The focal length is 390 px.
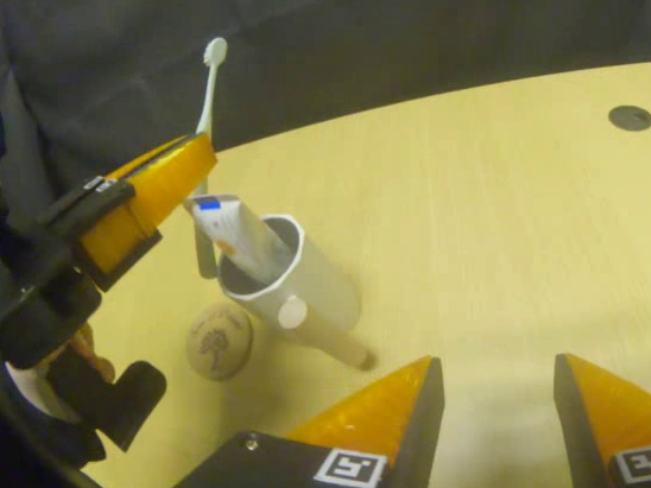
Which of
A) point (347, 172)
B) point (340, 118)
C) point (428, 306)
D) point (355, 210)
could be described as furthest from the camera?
point (340, 118)

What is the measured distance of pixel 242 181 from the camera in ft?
1.89

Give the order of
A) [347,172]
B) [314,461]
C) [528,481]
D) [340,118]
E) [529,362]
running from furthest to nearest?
[340,118], [347,172], [529,362], [528,481], [314,461]

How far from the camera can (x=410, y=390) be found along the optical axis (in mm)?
124

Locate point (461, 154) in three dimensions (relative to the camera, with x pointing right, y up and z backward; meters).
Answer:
(0.149, 0.114, -0.396)

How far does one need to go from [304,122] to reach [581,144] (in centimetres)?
48.1

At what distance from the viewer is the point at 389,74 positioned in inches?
21.42

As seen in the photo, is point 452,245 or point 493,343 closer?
point 493,343

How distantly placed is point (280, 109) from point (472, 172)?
0.42m

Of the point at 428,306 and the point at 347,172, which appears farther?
the point at 347,172

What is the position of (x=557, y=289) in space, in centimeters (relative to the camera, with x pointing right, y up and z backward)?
(17.4, -4.5, -25.3)

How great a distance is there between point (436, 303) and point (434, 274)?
3.1 cm

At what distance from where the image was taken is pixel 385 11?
0.46 metres

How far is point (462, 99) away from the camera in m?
0.47

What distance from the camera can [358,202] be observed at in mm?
427

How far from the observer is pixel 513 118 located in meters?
0.40

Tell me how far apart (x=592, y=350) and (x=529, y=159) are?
0.776ft

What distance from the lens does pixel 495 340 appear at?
0.847ft

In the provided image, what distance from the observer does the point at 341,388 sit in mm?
301

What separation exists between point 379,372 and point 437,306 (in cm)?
7.9

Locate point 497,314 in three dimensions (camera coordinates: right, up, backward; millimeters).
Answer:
(128, -65, -269)

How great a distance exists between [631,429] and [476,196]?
31.2cm

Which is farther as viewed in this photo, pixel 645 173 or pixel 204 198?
pixel 645 173
